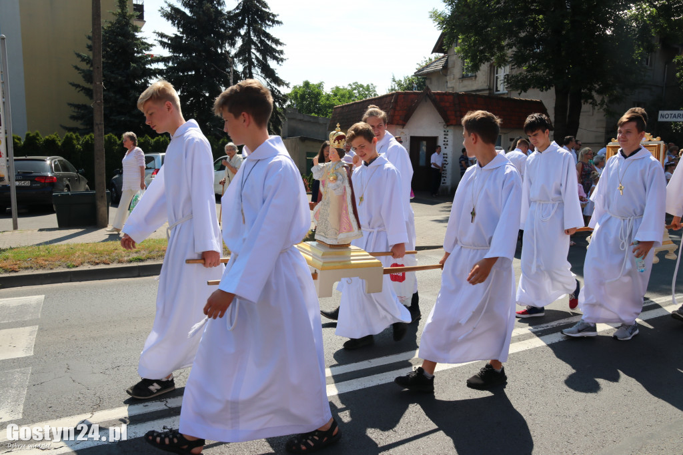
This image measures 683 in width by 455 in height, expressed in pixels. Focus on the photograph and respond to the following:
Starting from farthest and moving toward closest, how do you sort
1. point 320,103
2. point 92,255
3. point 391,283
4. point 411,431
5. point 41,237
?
point 320,103 → point 41,237 → point 92,255 → point 391,283 → point 411,431

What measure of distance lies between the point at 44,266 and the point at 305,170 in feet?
63.8

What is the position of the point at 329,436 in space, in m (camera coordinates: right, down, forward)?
(-0.07, 1.23, 3.14)

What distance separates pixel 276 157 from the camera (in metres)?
2.84

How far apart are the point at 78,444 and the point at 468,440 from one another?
7.79 feet

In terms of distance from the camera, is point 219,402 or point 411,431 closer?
point 219,402

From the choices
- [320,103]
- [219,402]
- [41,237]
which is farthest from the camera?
[320,103]

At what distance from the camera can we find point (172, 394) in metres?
3.87

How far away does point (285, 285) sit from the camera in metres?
2.88

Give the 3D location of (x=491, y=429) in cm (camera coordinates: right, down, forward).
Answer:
(98, 132, 349)

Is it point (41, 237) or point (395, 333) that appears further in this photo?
point (41, 237)

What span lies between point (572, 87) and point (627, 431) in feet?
60.5

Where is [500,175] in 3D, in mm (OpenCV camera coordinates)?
(1145, -372, 3838)

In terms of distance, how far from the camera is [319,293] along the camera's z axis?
11.7ft

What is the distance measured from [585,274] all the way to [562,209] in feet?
3.22

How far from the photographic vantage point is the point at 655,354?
4.88 metres

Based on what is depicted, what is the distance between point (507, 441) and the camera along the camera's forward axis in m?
3.33

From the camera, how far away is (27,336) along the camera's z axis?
5117mm

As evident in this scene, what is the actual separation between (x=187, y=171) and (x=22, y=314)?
351cm

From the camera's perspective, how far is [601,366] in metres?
4.57

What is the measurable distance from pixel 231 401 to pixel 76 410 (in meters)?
1.51

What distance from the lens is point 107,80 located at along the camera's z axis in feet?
101

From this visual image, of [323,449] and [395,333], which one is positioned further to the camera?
[395,333]
